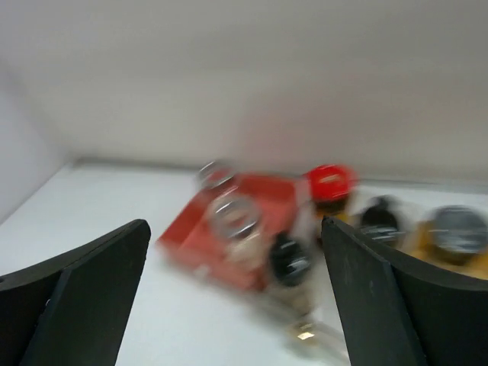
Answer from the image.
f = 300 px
Euclidean distance to the red tray at (188, 240) from fingertips: 44 cm
the red-capped jar at (332, 182) side relative to gripper (left/right): right
the red-capped jar at (332, 182) axial distance ahead of gripper: 18 cm
